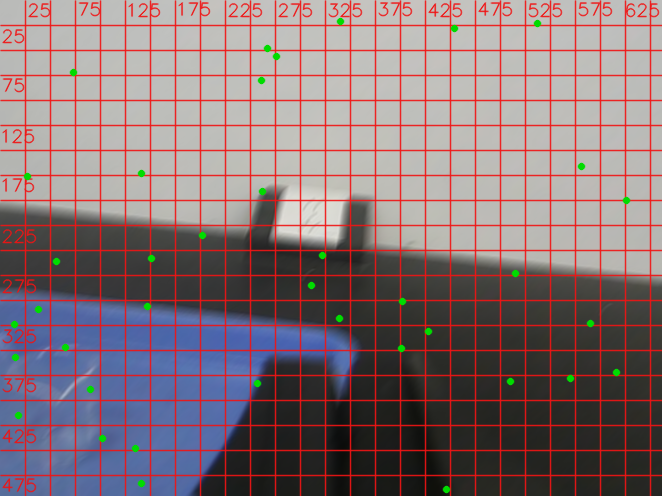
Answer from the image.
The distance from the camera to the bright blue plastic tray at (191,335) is 52.2 centimetres.
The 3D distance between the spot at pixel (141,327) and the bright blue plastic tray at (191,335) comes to 4.2 centimetres.
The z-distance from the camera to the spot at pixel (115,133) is 84.6 centimetres.
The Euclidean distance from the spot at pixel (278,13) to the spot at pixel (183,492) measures 60.0 centimetres.
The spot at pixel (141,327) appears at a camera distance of 52.4 centimetres.
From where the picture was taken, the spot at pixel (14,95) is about 84.5 centimetres away.
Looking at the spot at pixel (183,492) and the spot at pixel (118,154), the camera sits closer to the spot at pixel (183,492).
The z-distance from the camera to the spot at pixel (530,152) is 80.2 centimetres.
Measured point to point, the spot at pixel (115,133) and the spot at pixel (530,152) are 55.6 centimetres apart.
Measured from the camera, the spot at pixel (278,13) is 78.0 centimetres away.
